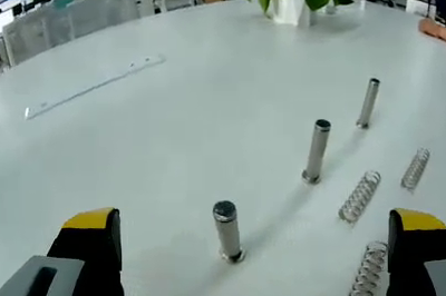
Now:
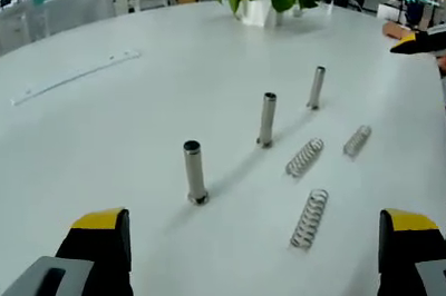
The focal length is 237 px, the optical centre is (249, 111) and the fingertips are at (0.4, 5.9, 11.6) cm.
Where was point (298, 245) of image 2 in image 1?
out of view
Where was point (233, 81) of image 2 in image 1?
[268, 93]
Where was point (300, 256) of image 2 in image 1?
out of view
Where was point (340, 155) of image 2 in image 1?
[398, 188]
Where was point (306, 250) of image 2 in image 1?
out of view
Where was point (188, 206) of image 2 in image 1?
[221, 263]
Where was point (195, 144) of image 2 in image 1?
[227, 203]
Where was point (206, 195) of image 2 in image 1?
[242, 251]
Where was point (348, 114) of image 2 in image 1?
[401, 132]
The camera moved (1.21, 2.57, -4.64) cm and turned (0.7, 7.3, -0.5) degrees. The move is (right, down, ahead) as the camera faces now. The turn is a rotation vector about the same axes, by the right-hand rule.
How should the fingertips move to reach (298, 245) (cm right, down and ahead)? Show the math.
Match in image 1: out of view, so can't triangulate
Depth by eye ≈ 14.9 cm
Right of the camera ≈ 3.5 cm
Down from the camera ≈ 9.7 cm
From the fingertips = (right, down, depth) - fingertips = (3.5, 9.7, 14.9) - (0.4, 5.9, 11.6) = (3.1, 3.8, 3.3) cm
Between the fingers? no
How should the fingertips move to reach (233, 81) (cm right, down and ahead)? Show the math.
Match in image 1: (268, 93)
Lens distortion: small
Without the rotation = (268, 93) rotated by (-0.7, -7.3, 0.5) degrees = (238, 96)
Disparity in y = 96 - 81 = 15 px
Pixels from centre = 96 - 111 = -15 px
Depth = (focal length * move down - pixels from centre * move ahead) / disparity = (237 * 2.57 - (-15) * (-4.64)) / 15 = (609.09 - 69.6) / 15 = 539.49 / 15 = 36.0 cm
Right of the camera = (x - centre x) * depth / focal length = (233 - 249) * 36.0 / 237 = -2.4 cm
Down from the camera = (y - centre y) * depth / focal length = (81 - 111) * 36.0 / 237 = -4.6 cm
From the fingertips = (right, down, depth) - fingertips = (-2.4, -4.6, 36.0) - (0.4, 5.9, 11.6) = (-2.8, -10.5, 24.4) cm
Between the fingers? no
